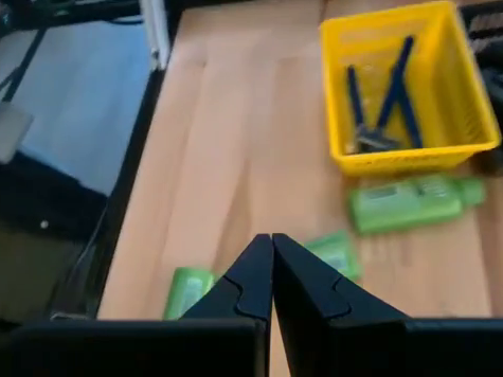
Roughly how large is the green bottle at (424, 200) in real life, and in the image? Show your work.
True size ~ 10.0 cm
Endpoints: (351, 214), (483, 189)
Size in the image = sqrt((483 - 351)**2 + (214 - 189)**2) = 134 px
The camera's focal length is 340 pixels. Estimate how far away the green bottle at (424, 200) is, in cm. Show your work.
Depth = focal length * true size / size in the image = 340 * 10.0 / 134 = 25.4 cm
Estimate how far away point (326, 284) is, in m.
0.07
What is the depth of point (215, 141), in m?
0.36
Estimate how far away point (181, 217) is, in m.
0.33
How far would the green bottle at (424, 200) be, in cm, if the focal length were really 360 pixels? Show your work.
Depth = focal length * true size / size in the image = 360 * 10.0 / 134 = 26.9 cm
